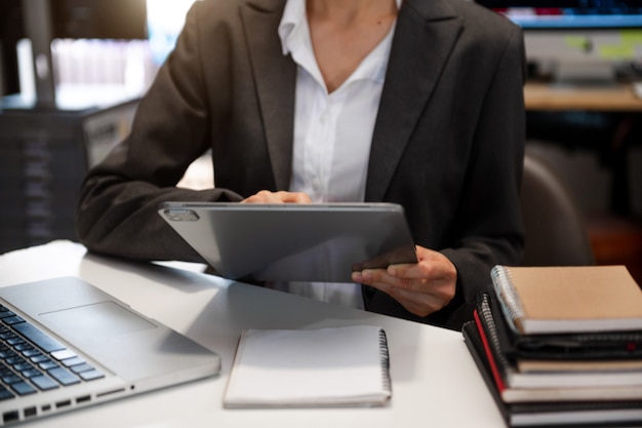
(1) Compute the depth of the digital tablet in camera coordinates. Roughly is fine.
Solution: 1.4m
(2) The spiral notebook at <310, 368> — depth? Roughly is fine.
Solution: 1.3m
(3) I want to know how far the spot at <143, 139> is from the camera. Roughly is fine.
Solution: 1.7m
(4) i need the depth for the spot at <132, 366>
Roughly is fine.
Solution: 1.3m
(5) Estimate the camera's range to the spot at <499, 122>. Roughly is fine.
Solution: 1.7m
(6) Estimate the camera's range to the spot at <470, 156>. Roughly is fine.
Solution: 1.7m
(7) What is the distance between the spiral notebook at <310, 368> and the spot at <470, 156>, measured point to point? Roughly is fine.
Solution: 0.5m
